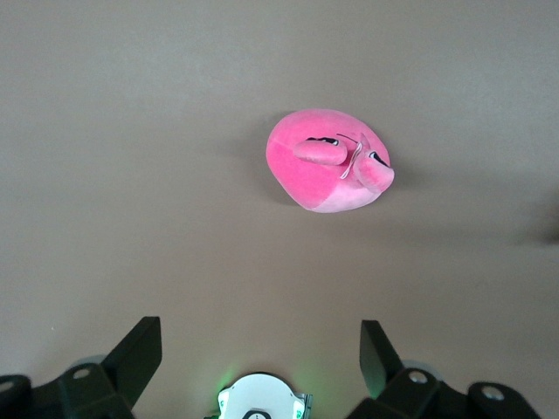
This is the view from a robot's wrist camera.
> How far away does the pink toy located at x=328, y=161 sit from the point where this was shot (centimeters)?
38.9 centimeters
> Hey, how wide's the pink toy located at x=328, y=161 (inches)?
6.6 inches
